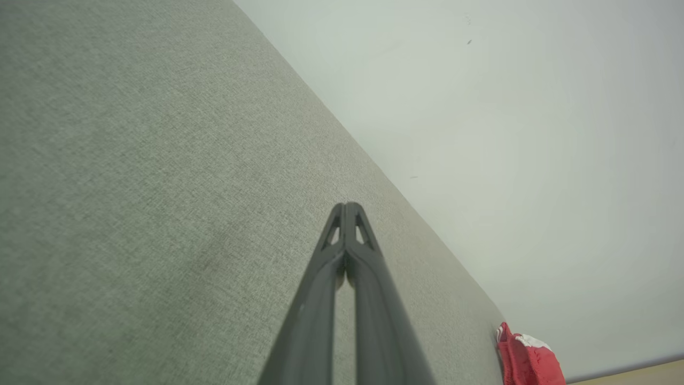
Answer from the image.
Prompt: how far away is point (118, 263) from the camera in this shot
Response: Approximately 4.8 in.

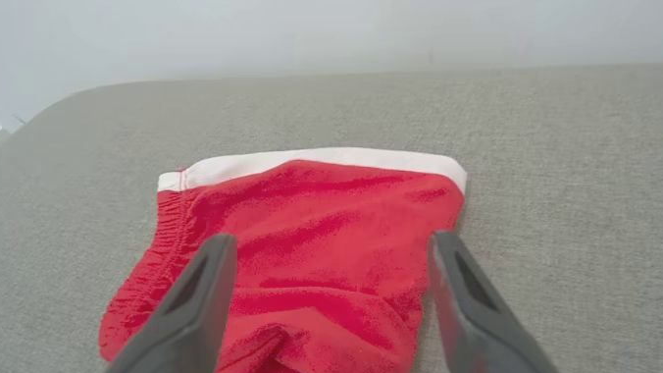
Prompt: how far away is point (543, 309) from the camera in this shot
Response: Approximately 8.3 in.

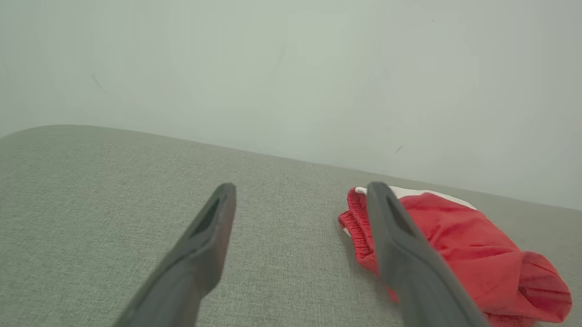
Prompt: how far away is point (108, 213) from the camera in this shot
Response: Approximately 11.5 in.

